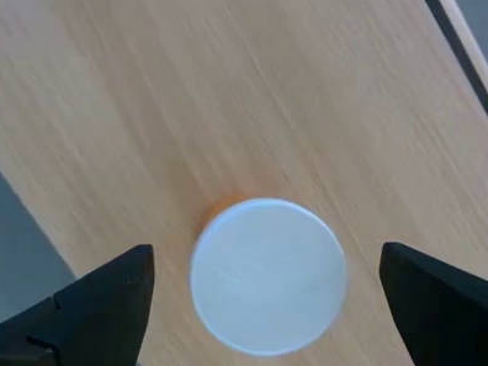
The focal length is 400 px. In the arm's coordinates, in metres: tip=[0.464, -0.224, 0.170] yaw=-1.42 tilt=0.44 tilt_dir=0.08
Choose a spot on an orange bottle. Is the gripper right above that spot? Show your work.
Orange bottle: at (268, 274)
Spot straight below the gripper: (276, 265)
Gap right in the image ~ -0.002 m
Gap up in the image ~ -0.003 m
Image right, in the arm's axes = (cos(yaw), sin(yaw)) = (cos(-1.42), sin(-1.42)) = (0.150, -0.989)
Image up, in the arm's axes = (-sin(yaw), cos(yaw)) = (0.989, 0.150)
Move = gap right * image right + gap up * image up = -0.002 * (0.150, -0.989) + (-0.003) * (0.989, 0.150) = (-0.003, 0.002) m
New position = tip + move = (0.464, -0.224) + (-0.003, 0.002) = (0.461, -0.222) m
Distance to move = sqrt((-0.003)**2 + 0.002**2) = 0.004 m
Lined up (within 0.02 m)? 0.004 < 0.02, so yes
